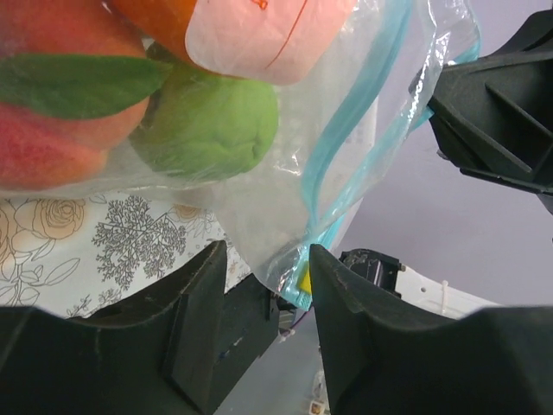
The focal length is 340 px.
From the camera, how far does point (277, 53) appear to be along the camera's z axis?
0.08 metres

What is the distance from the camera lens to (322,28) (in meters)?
0.08

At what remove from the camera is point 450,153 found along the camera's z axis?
0.20 metres

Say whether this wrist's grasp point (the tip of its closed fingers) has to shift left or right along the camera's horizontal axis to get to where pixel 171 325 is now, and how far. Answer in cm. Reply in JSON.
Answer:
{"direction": "left", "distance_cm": 2.0}

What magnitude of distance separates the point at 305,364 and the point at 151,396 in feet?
2.23

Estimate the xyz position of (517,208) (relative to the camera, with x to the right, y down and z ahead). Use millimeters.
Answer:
(467, -4, 631)

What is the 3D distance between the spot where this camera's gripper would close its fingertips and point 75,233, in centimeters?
10.5

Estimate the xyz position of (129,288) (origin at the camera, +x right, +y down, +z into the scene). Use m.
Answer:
(-0.091, 0.050, 0.217)

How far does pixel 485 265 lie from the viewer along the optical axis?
676 millimetres

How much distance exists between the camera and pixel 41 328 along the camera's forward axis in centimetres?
3.7

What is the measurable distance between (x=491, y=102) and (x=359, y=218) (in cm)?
60.6

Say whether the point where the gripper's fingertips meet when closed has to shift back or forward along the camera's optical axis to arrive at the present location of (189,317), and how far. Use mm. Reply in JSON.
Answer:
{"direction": "back", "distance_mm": 59}

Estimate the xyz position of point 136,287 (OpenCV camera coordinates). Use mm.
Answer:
(-88, 51, 224)

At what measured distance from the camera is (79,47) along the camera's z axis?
2.96 inches

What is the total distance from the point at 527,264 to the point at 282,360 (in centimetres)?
50.5

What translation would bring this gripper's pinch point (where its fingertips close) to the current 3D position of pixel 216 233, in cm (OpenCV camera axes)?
(-4.7, 0.2, 16.0)

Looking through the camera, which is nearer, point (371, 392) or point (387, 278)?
point (371, 392)

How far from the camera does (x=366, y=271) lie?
1.491 ft

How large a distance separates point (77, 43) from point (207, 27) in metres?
0.03

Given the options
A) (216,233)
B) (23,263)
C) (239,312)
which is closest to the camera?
(23,263)

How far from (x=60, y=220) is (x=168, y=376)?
0.13m

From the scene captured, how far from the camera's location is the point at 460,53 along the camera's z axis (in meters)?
0.16

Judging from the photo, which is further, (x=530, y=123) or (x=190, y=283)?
(x=530, y=123)

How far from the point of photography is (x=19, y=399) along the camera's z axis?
0.03 meters

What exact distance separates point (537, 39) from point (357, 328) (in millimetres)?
204

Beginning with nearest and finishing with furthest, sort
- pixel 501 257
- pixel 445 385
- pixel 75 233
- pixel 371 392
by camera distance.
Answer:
1. pixel 445 385
2. pixel 371 392
3. pixel 75 233
4. pixel 501 257

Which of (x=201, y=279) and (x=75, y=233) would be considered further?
(x=75, y=233)
